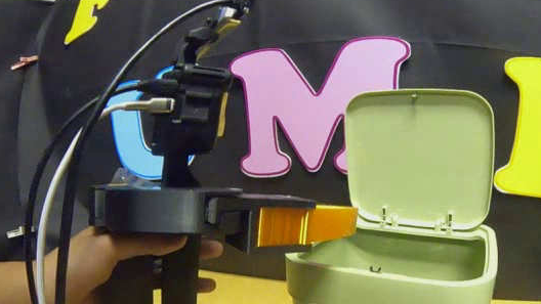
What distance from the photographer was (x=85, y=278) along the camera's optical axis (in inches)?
6.15

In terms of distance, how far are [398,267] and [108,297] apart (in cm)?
38.7

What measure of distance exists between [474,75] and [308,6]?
13.27 inches

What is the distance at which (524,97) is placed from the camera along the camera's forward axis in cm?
43.0

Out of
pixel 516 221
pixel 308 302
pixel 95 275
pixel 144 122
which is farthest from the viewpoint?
pixel 144 122

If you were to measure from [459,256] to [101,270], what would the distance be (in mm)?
403

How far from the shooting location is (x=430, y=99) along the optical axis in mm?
363

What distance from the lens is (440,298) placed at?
19.9cm

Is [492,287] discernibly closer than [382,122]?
Yes

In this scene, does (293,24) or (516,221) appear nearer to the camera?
(516,221)

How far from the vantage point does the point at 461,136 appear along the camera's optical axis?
0.345m

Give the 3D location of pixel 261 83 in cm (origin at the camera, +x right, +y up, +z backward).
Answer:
(-2.3, 15.9, -65.4)

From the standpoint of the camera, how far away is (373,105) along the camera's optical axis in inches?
16.16

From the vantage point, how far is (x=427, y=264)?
38.4 cm

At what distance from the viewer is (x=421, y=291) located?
0.683ft

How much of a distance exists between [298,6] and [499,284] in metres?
0.770

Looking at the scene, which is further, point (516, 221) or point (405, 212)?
point (516, 221)

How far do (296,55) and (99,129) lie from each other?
22.67 inches

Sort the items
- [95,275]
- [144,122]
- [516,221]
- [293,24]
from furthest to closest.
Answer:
[144,122], [293,24], [516,221], [95,275]

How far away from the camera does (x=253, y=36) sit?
0.649m

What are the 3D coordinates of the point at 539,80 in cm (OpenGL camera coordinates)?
(42.2, 18.4, -40.9)

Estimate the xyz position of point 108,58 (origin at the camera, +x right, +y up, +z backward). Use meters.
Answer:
(-0.449, 0.325, -0.786)

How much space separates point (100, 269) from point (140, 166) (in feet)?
2.252
